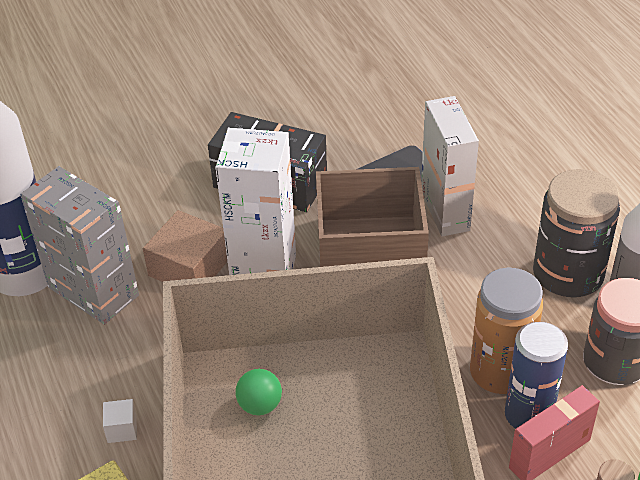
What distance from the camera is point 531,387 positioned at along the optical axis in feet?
3.852

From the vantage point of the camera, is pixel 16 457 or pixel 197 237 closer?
pixel 16 457

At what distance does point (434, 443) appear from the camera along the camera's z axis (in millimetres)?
1228

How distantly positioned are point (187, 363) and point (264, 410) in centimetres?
12.9

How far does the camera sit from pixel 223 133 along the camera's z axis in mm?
1481

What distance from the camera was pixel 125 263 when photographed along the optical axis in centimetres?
134.0

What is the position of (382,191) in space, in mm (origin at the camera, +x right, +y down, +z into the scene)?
(79, -61, 1437)

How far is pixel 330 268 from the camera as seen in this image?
125.2 cm

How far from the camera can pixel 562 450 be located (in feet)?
3.925

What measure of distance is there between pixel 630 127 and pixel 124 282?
0.736 m

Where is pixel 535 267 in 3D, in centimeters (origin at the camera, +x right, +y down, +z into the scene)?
(26.2, 3.3, 138.0)

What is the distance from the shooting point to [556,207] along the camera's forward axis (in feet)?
4.217

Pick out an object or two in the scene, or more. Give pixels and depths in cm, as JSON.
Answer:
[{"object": "can", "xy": [535, 371], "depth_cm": 115.4}, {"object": "ball", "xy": [258, 392], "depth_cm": 122.6}]

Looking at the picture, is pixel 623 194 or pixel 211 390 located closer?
pixel 211 390

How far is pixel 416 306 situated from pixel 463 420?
224 millimetres

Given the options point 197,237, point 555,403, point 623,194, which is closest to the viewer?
point 555,403

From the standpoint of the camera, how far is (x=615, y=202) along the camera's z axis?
4.209 feet

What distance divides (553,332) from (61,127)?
804 mm
